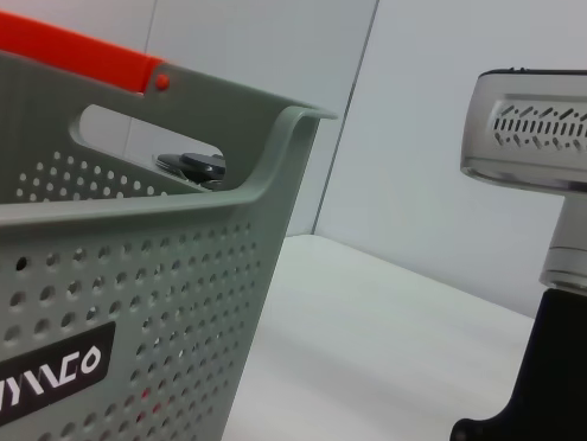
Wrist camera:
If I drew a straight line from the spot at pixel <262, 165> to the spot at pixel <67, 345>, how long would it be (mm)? 108 mm
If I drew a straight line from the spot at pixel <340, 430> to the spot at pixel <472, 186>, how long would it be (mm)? 478 mm
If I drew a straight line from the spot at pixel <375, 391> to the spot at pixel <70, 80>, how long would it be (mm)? 299 mm
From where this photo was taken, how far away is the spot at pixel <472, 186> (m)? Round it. 0.86 m
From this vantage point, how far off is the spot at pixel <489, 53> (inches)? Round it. 33 in
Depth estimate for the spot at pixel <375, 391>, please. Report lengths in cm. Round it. 53 cm
